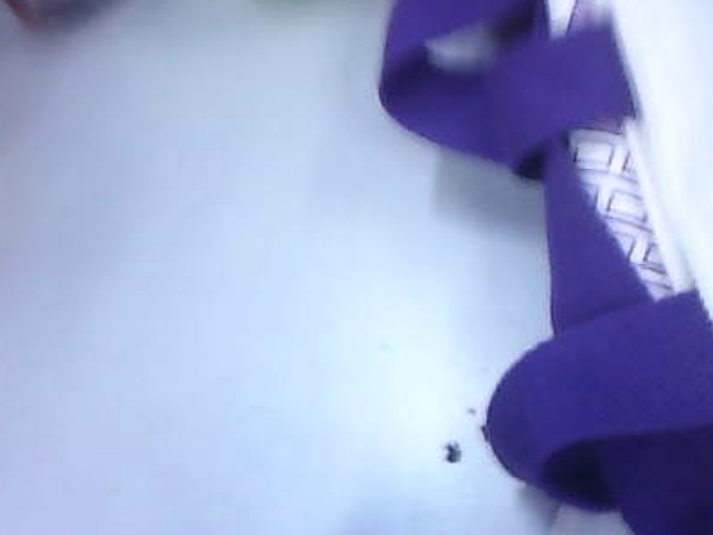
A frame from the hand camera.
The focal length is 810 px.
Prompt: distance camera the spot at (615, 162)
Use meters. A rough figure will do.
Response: The depth is 0.21 meters.

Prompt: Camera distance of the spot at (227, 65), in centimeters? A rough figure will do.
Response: Its depth is about 35 centimeters.

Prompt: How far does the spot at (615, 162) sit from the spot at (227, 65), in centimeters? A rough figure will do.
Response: About 20 centimeters, straight-line.

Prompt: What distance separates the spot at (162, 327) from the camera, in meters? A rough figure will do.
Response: The camera is 0.29 meters from the spot at (162, 327).

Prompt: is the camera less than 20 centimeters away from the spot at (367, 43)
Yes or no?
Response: no

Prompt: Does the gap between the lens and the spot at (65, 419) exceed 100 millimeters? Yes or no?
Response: yes

